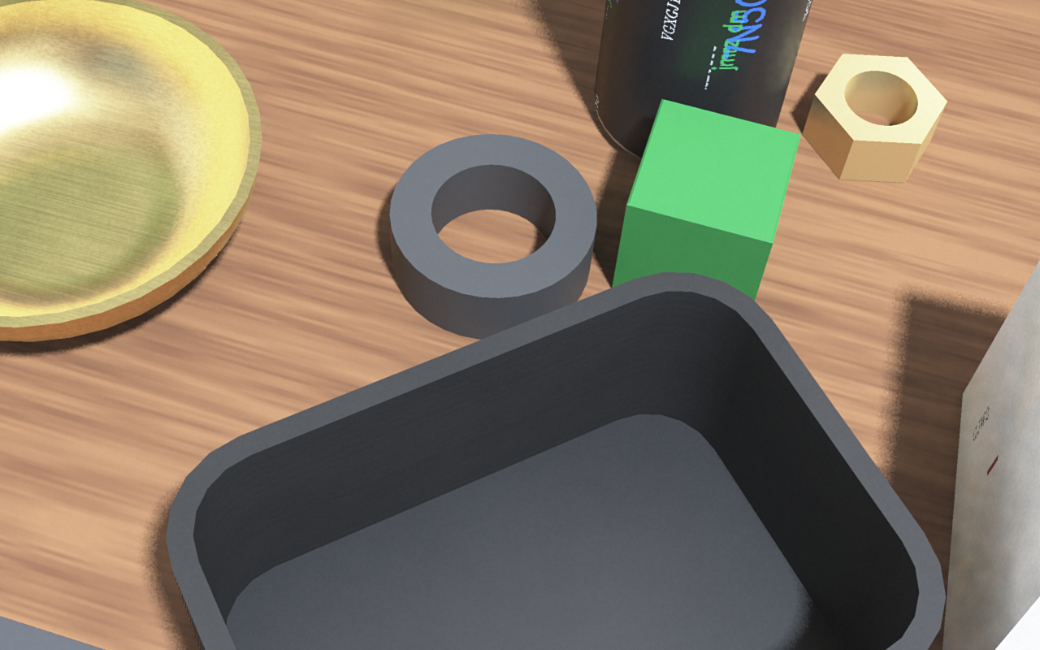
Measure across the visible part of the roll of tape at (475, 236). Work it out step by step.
True size: about 5.1 cm
Edges: (391, 236), (594, 236)
Apparent size = 594 - 391 = 203 px
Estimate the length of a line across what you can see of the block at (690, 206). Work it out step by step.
True size: about 3.6 cm
Edges: (631, 191), (776, 228)
Apparent size = sqrt((776 - 631)^2 + (228 - 191)^2) = 150 px
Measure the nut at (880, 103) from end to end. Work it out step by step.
True size: about 4.0 cm
Edges: (837, 175), (908, 59)
Apparent size = sqrt((908 - 837)^2 + (175 - 59)^2) = 136 px
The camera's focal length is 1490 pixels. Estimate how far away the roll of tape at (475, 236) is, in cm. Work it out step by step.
Depth = focal length * true size / apparent size = 1490 * 5.1 / 203 = 37.4 cm
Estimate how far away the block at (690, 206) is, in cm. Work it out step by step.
Depth = focal length * true size / apparent size = 1490 * 3.6 / 150 = 35.8 cm
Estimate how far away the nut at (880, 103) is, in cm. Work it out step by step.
Depth = focal length * true size / apparent size = 1490 * 4.0 / 136 = 43.8 cm
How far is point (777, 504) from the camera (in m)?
0.343
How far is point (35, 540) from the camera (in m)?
0.346
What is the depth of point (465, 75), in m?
0.434
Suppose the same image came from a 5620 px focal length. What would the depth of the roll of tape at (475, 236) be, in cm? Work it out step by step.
Depth = focal length * true size / apparent size = 5620 * 5.1 / 203 = 141.2 cm
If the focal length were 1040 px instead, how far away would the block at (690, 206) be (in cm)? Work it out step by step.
Depth = focal length * true size / apparent size = 1040 * 3.6 / 150 = 25.0 cm
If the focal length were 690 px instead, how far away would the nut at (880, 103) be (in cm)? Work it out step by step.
Depth = focal length * true size / apparent size = 690 * 4.0 / 136 = 20.3 cm
